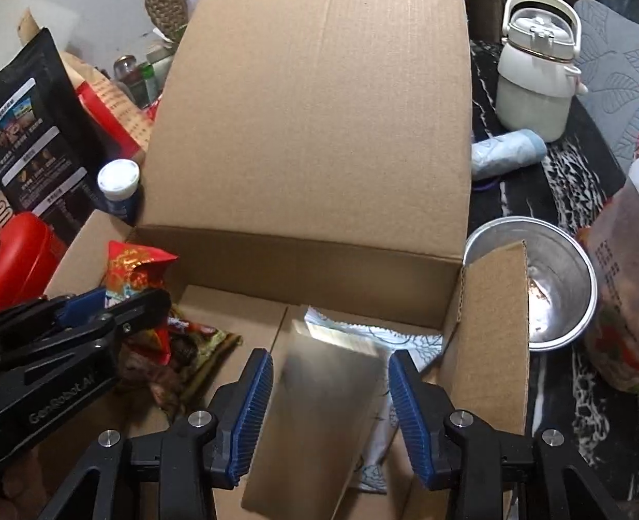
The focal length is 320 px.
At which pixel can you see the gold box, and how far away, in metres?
(317, 415), 0.118 metres

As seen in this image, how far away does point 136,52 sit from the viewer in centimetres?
43.3

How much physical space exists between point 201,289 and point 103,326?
159mm

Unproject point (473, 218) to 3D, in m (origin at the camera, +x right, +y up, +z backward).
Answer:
(0.141, 0.039, -0.268)

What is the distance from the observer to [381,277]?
178 mm

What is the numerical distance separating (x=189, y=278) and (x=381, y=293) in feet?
0.56

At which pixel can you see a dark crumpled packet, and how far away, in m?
(193,348), 0.212 m

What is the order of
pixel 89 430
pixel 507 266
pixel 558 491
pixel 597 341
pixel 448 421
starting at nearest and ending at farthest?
pixel 558 491 < pixel 448 421 < pixel 507 266 < pixel 597 341 < pixel 89 430

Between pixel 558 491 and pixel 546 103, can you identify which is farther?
pixel 546 103

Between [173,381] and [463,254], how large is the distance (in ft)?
0.66

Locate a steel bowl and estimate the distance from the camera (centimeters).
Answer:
[559, 292], 18.5 centimeters

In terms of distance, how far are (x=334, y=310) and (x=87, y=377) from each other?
0.17 m

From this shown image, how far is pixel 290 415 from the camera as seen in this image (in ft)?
0.40

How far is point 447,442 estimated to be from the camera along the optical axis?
2.51 inches

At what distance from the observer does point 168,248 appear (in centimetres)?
23.1

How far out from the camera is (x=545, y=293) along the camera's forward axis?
199mm

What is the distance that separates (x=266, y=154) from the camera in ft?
0.59

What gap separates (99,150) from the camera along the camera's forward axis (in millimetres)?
218

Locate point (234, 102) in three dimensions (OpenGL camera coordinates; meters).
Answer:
(-0.057, 0.105, -0.188)

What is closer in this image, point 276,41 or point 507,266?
point 507,266
